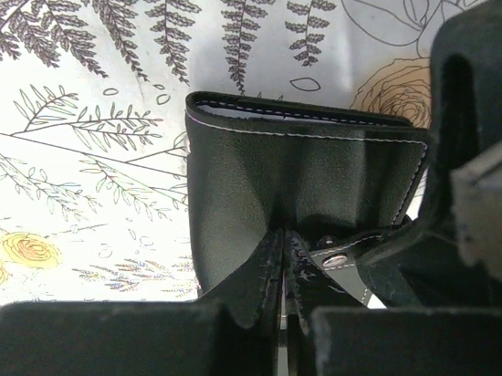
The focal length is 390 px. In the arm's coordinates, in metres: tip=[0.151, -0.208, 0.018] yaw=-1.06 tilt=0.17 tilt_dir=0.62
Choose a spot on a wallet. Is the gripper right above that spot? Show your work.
Wallet: pixel (306, 169)
Going straight down, the gripper lands at: (282, 213)
Gap right in the image ≈ 0.008 m
Gap up in the image ≈ 0.035 m
Image right, in the arm's axes = (cos(yaw), sin(yaw)) = (cos(-1.06), sin(-1.06)) = (0.489, -0.872)
Image up, in the arm's axes = (-sin(yaw), cos(yaw)) = (0.872, 0.489)
Move = gap right * image right + gap up * image up = 0.008 * (0.489, -0.872) + 0.035 * (0.872, 0.489) = (0.034, 0.010) m
Goal = tip + move = (0.151, -0.208) + (0.034, 0.010) = (0.185, -0.198) m
Length of the move = sqrt(0.034^2 + 0.010^2) = 0.035 m
Lined up (within 0.02 m)? 0.035 >= 0.02, so no
